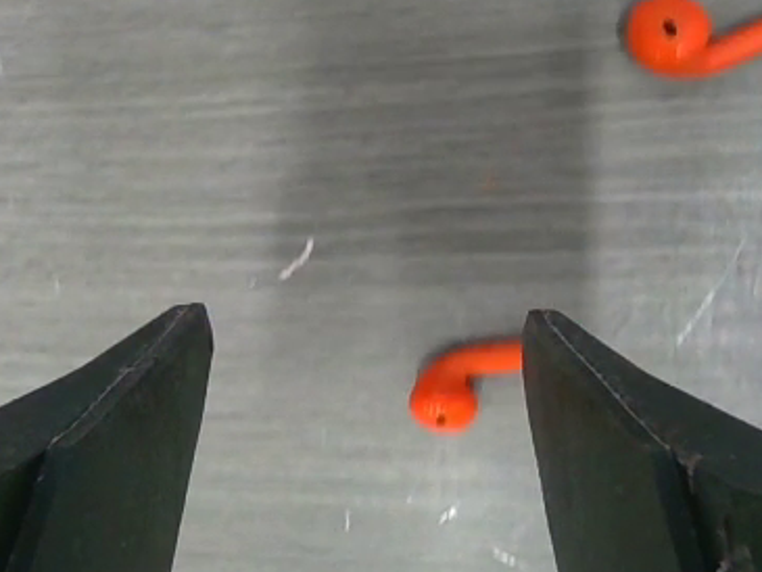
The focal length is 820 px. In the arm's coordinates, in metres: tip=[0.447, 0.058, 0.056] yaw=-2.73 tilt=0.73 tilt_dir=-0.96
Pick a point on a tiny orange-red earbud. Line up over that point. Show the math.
Tiny orange-red earbud: at (456, 383)
Going straight down, the gripper lands at: (397, 278)
Offset right in the image: about 0.014 m
Offset up in the image: about -0.023 m
Image right, in the arm's axes = (cos(yaw), sin(yaw)) = (cos(-2.73), sin(-2.73)) = (-0.916, -0.400)
Image up, in the arm's axes = (-sin(yaw), cos(yaw)) = (0.400, -0.916)
Move = offset right * image right + offset up * image up = 0.014 * (-0.916, -0.400) + (-0.023) * (0.400, -0.916) = (-0.022, 0.015) m
New position = tip + move = (0.447, 0.058) + (-0.022, 0.015) = (0.425, 0.073) m
Length of the move = sqrt((-0.022)^2 + 0.015^2) = 0.027 m
Already lined up (within 0.02 m)? 0.027 >= 0.02, so no
